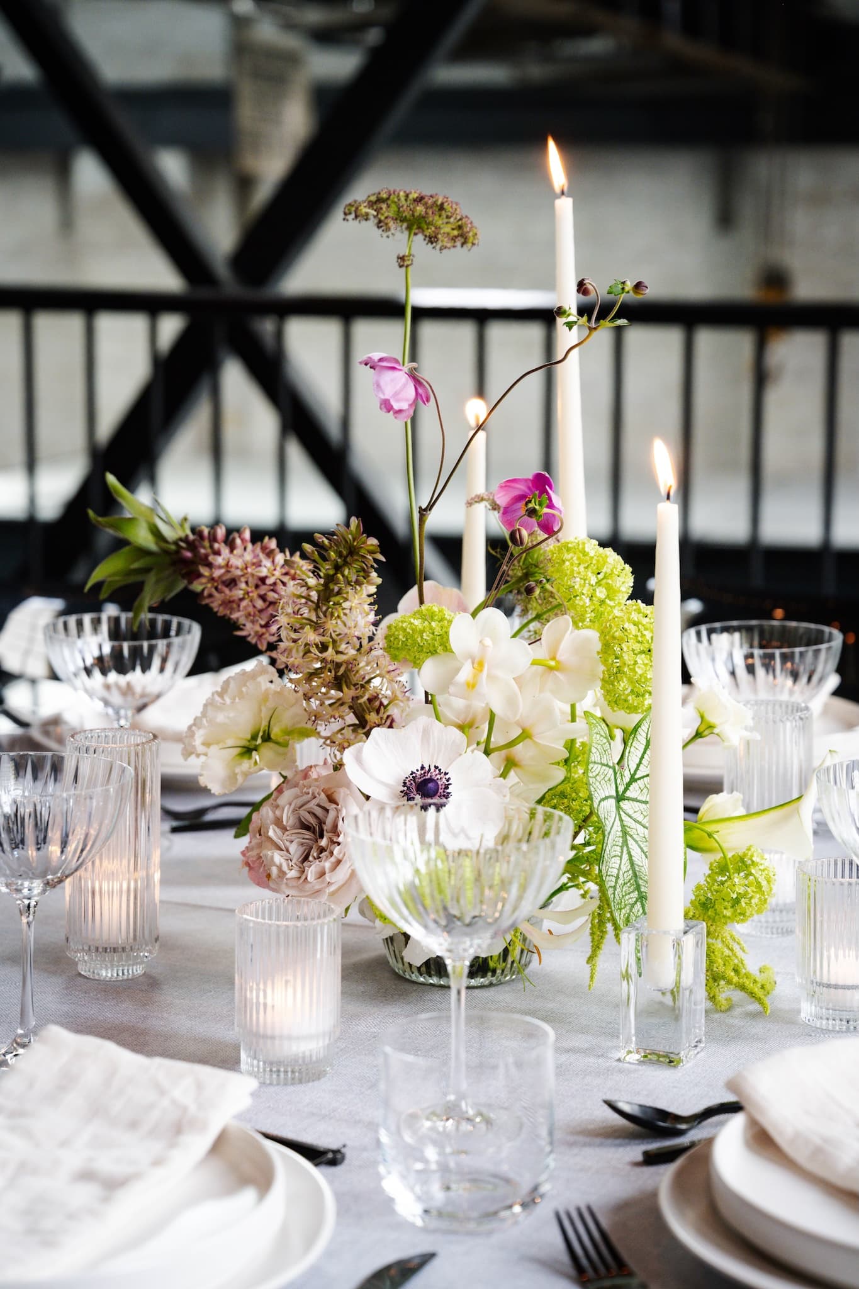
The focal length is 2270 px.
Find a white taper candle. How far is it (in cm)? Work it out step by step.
Pixel: (668, 717)
Edge pixels: (659, 439), (663, 929)
Span in pixels = √((663 - 659)² + (929 - 439)²) = 490 px
Actual span ≈ 27.0 cm
Distance from the camera = focal length · actual span / span in pixels = 2270 · 27.0 / 490 = 125.1 cm
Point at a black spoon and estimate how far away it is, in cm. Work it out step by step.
Pixel: (668, 1116)
Edge pixels: (610, 1109), (742, 1108)
Span in pixels = √((742 - 610)² + (1109 - 1108)²) = 132 px
Actual span ≈ 7.0 cm
Distance from the camera = focal length · actual span / span in pixels = 2270 · 7.0 / 132 = 120.4 cm
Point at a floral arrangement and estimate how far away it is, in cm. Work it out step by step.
Pixel: (470, 666)
Edge pixels: (109, 479), (773, 982)
Span in pixels = √((773 - 109)² + (982 - 479)²) = 833 px
Actual span ≈ 47.9 cm
Distance from the camera = focal length · actual span / span in pixels = 2270 · 47.9 / 833 = 130.5 cm
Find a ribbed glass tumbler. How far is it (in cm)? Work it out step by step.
Pixel: (120, 866)
Edge pixels: (109, 977), (133, 730)
Span in pixels = √((133 - 109)² + (977 - 730)²) = 248 px
Actual span ≈ 15.5 cm
Distance from the camera = focal length · actual span / span in pixels = 2270 · 15.5 / 248 = 141.9 cm
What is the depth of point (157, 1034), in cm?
131.2
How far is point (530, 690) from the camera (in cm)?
128.6
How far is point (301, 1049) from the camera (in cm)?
124.8
